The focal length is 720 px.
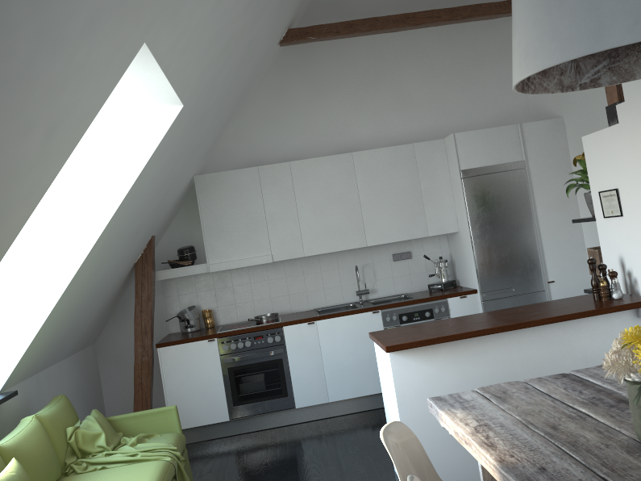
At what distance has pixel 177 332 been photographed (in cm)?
705

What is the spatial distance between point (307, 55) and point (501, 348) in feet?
13.4

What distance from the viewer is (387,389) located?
176 inches

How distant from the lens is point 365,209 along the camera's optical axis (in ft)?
22.2

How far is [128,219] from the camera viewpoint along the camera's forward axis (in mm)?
5135

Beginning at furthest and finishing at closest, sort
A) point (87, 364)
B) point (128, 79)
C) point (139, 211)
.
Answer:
point (87, 364) → point (139, 211) → point (128, 79)

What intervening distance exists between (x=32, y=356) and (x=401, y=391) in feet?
8.13

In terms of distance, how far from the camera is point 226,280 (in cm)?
712

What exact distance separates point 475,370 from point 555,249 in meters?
2.78

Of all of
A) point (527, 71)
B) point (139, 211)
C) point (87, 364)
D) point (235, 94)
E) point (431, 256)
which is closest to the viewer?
point (527, 71)

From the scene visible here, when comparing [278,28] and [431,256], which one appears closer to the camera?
[278,28]

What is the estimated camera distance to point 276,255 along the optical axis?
6.69 meters

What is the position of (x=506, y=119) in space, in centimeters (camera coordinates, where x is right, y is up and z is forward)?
(193, 126, 733)

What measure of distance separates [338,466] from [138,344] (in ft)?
7.65

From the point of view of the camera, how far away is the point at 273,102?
7.17 metres

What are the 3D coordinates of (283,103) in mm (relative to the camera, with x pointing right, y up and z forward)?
(-374, 1378, 7179)

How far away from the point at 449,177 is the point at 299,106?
1670 millimetres

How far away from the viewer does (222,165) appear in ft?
23.4

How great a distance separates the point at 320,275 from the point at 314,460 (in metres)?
2.27

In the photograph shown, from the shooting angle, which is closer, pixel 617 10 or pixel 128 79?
pixel 617 10

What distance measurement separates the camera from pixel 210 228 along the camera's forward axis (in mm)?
6655

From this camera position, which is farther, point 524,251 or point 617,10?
point 524,251

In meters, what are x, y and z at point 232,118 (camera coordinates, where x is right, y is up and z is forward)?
(-0.84, 1.17, 6.82)
